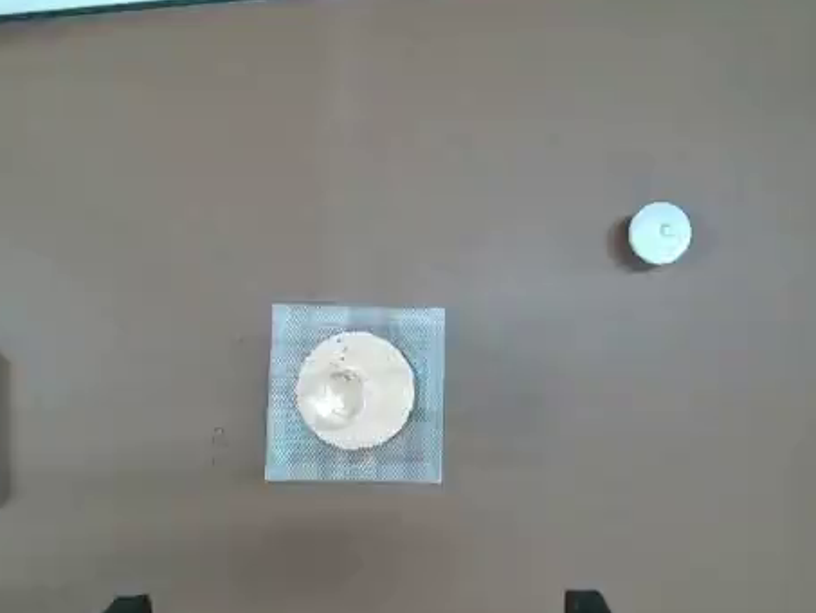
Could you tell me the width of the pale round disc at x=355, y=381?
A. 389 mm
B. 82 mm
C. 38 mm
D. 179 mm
B. 82 mm
